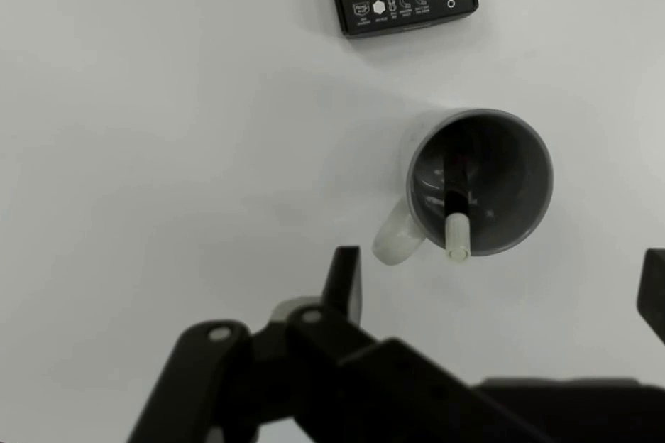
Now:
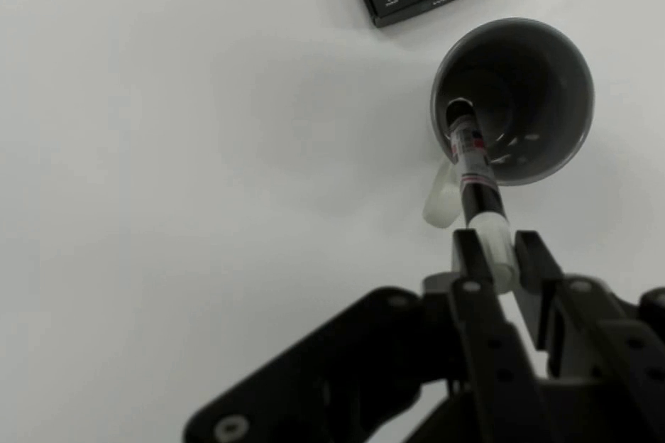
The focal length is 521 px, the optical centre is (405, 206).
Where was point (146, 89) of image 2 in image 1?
[101, 52]
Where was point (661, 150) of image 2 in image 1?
[585, 202]
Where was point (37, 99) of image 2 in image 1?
out of view
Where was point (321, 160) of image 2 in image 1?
[270, 154]
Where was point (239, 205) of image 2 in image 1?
[181, 183]
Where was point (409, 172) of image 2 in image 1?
[353, 181]
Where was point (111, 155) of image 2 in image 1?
[54, 111]
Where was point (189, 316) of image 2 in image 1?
[114, 280]
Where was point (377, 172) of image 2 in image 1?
[323, 176]
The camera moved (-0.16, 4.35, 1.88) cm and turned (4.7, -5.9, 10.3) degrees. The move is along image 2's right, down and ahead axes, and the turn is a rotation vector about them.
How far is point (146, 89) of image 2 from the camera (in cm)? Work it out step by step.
Same point in image 1: (101, 52)
Lens distortion: small
Without the rotation = (101, 52) rotated by (-4.7, 5.9, -10.3) degrees = (156, 152)
Disparity in y = 152 - 89 = 63 px
Pixels from centre = 152 - 206 = -54 px
Depth = (focal length * move down - pixels from centre * move ahead) / disparity = (521 * 4.35 - (-54) * 1.88) / 63 = (2266.35 - (-101.52)) / 63 = 2367.87 / 63 = 37.6 cm
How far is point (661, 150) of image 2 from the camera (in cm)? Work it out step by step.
Same point in image 1: (585, 202)
Lens distortion: small
Without the rotation = (585, 202) rotated by (-4.7, 5.9, -10.3) degrees = (647, 207)
Disparity in y = 207 - 150 = 57 px
Pixels from centre = 207 - 206 = 1 px
Depth = (focal length * move down - pixels from centre * move ahead) / disparity = (521 * 4.35 - 1 * 1.88) / 57 = (2266.35 - 1.88) / 57 = 2264.47 / 57 = 39.7 cm
